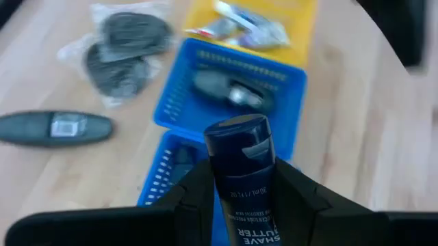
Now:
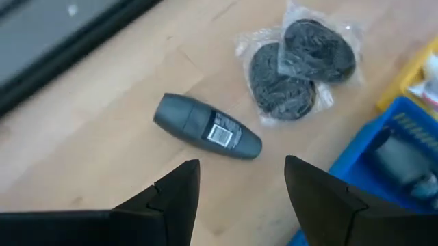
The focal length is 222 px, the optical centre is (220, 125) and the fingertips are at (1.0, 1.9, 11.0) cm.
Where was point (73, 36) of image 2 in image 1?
out of view
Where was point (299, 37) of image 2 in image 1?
[116, 28]
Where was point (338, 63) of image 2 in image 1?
[149, 34]
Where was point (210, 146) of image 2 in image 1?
[63, 141]
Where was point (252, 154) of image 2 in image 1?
[105, 133]
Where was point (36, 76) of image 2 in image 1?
out of view
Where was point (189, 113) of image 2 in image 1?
[27, 122]
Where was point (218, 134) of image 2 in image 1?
[62, 128]
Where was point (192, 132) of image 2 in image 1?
[35, 136]
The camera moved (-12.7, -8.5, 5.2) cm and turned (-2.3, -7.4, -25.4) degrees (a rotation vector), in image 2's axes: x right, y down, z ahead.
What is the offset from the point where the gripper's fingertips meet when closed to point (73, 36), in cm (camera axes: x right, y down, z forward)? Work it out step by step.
Same point in image 1: out of view, so can't triangulate
Depth ≈ 24.3 cm
Right of the camera ≈ -16.3 cm
Down from the camera ≈ -9.8 cm
Offset = (right, down, depth) − fingertips = (-16.3, -9.8, 24.3) − (1.0, 1.9, 11.0) = (-17.3, -11.7, 13.3) cm
If I closed now, would that point be between the fingertips? no
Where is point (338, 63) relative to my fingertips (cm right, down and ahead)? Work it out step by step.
Same point in image 1: (149, 34)
Lens distortion: small
Without the rotation = (149, 34) rotated by (2.3, 7.4, 25.4) degrees = (225, 10)
Shift in x = 225 − 338 = -113 px
Pixels from centre = 225 − 220 = 5 px
Depth = (focal length × move right − pixels from centre × move ahead) / shift = (222 × (-12.7) − 5 × 5.2) / (-113) = (-2819.4 − 26) / (-113) = -2845.4 / (-113) = 25.2 cm
Right of the camera = (x − centre x) × depth / focal length = (338 − 220) × 25.2 / 222 = 13.4 cm
Down from the camera = (y − centre y) × depth / focal length = (63 − 125) × 25.2 / 222 = -7.0 cm
Offset = (right, down, depth) − fingertips = (13.4, -7.0, 25.2) − (1.0, 1.9, 11.0) = (12.4, -8.9, 14.2) cm
If I closed now, would that point be between the fingertips? no
